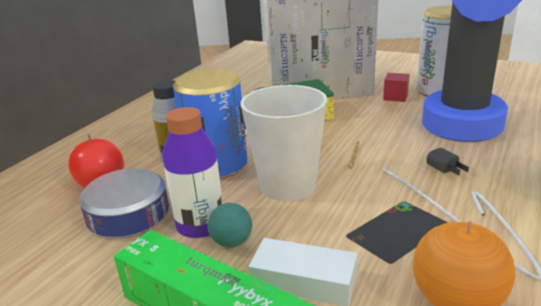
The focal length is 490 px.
Checking: how far is the plug at (445,161) from my camera right now, in mm? Digits only. 534
From where this photo was taken, how far away is the spot at pixel (228,108), in mm? Digits only. 526
What's the distance to the bottle at (191,172) from the camera position, in mm? Digits only. 433
Work out how far the plug at (445,161) is from the card at (395,231). I need it in mm. Digits only. 125
In this picture, how far from the camera is the card at (395,231), in mm? Digits only. 456
